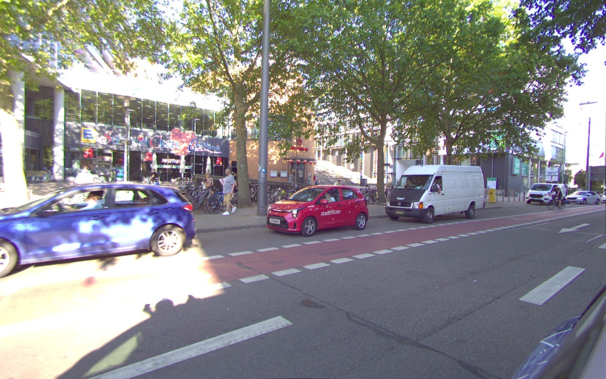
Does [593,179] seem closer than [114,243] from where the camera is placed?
No

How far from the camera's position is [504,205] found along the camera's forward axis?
79.4 feet

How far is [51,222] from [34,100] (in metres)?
40.2

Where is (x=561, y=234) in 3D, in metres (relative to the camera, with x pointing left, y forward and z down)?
(-8.22, 9.82, 1.48)

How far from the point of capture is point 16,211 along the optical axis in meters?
5.25

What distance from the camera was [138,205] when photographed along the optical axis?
243 inches

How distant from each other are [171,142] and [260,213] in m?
31.0

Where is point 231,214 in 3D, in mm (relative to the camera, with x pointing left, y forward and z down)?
(2647, 12379, 1077)

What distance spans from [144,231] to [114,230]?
512 mm

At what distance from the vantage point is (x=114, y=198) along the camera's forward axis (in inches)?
231

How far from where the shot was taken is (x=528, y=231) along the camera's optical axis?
34.7ft

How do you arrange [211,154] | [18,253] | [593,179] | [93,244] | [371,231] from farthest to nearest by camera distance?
1. [593,179]
2. [211,154]
3. [371,231]
4. [93,244]
5. [18,253]

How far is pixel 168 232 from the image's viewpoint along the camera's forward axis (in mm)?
6728

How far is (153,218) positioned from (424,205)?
404 inches

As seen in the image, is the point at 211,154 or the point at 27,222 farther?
the point at 211,154

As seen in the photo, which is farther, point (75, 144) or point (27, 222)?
point (75, 144)

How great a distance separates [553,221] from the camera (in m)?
13.7

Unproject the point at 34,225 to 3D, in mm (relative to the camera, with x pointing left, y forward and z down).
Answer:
(4294, 5097, 625)

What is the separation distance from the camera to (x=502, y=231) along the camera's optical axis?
10.6m

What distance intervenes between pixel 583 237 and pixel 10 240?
13.8m

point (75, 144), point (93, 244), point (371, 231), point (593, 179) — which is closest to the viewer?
point (93, 244)

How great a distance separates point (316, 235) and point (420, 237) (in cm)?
297

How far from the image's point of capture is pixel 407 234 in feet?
31.1
